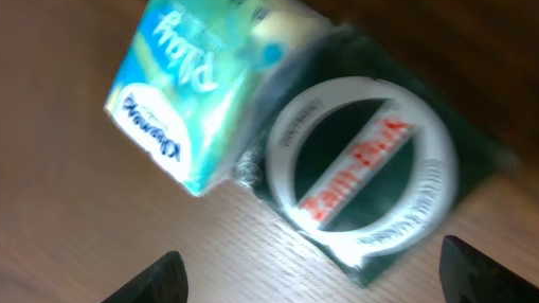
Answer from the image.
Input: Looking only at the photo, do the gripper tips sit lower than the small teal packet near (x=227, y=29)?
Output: yes
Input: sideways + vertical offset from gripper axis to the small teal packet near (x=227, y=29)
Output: 0.8 inches to the left, 2.4 inches up
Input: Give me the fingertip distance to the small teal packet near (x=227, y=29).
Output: 2.8 inches
